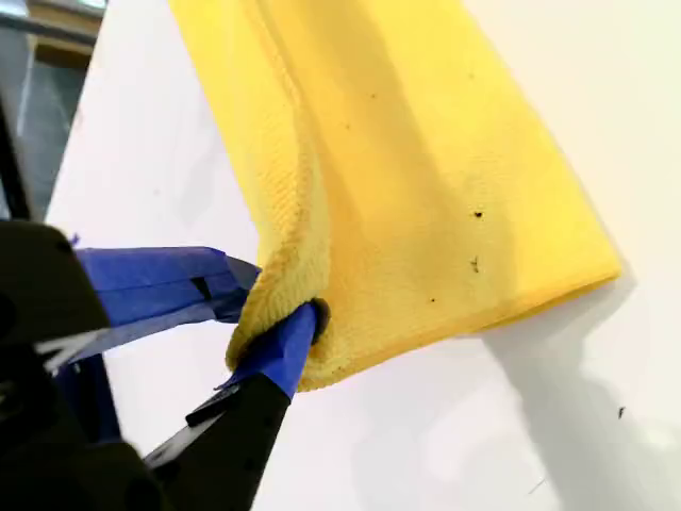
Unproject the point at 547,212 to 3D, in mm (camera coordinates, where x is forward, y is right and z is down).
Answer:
(197, 83, -17)

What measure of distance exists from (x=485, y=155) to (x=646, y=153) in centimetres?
5.9

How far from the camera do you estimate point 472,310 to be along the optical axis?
0.191m

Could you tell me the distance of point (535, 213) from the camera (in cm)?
19.9

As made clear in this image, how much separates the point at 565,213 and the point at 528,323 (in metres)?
0.051

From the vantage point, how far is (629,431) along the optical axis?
18.6cm

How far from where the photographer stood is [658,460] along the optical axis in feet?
0.589

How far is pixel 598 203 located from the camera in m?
0.193

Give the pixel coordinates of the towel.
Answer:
(404, 160)

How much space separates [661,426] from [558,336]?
0.047 m

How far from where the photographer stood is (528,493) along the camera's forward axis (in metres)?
0.212

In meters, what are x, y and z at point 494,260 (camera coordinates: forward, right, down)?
(0.197, 0.061, 0.002)

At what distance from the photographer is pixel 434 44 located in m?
0.226

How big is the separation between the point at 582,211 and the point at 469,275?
0.167ft

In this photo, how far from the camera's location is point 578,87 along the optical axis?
198mm
